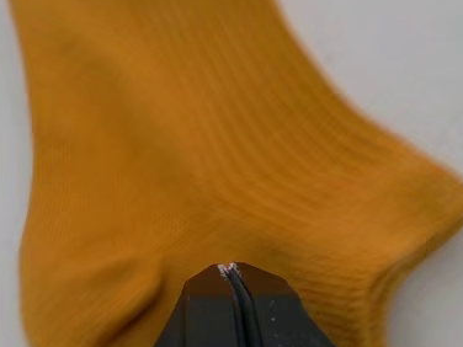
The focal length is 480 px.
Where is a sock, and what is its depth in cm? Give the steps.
Position in the image: (196, 145)
Edge pixels: (32, 183), (455, 176)
Span in pixels = sqrt((455 - 32)^2 + (183 - 176)^2) = 423 px
Actual span ≈ 10.0 cm
Distance = focal length * actual span / span in pixels = 480 * 10.0 / 423 = 11.3 cm
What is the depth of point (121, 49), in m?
0.140
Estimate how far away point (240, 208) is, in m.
0.110
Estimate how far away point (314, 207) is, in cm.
10.7
